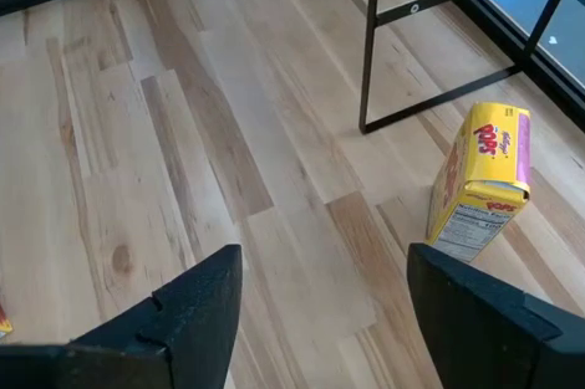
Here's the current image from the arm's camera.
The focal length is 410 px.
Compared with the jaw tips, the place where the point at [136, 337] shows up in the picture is lower.
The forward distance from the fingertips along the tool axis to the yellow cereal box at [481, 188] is 14.4 cm.
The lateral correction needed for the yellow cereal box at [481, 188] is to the right.
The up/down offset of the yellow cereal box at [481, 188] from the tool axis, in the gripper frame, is 3.3 cm down.
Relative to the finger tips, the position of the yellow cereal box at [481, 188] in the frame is higher.
